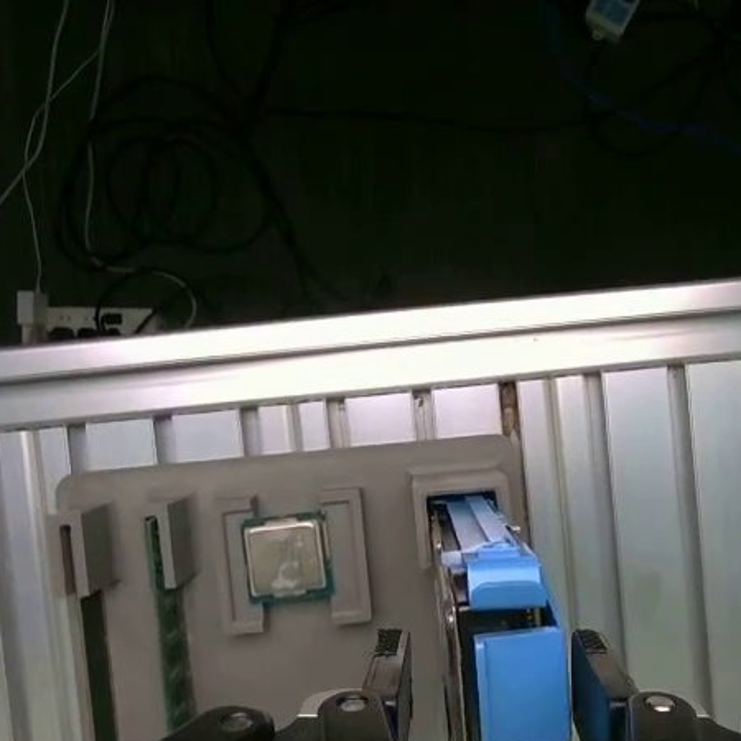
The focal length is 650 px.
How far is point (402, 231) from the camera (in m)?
1.122
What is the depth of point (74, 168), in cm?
110.8
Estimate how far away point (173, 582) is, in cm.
26.7
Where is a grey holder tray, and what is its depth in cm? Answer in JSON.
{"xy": [374, 496], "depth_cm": 28.9}
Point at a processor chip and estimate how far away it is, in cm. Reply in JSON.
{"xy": [285, 555], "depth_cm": 27.8}
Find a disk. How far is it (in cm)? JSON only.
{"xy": [504, 661], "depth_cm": 14.3}
